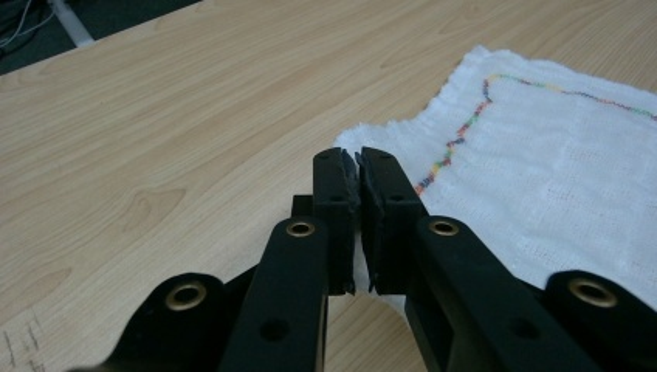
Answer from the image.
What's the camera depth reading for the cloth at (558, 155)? 21.8 cm.
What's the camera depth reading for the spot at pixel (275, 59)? 26.7 cm.
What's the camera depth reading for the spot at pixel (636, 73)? 27.2 cm.
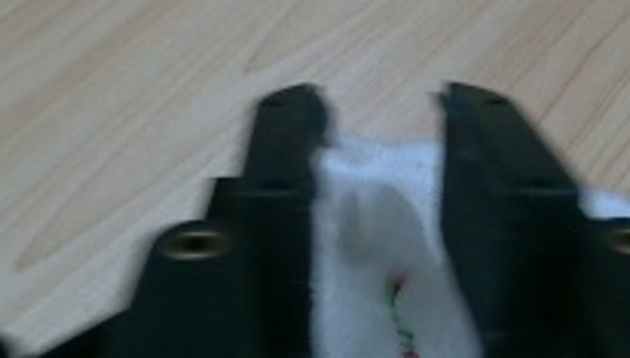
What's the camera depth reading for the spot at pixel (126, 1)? 20.0 cm.
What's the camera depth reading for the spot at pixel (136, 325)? 6.4 cm.
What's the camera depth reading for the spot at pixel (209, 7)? 19.6 cm.
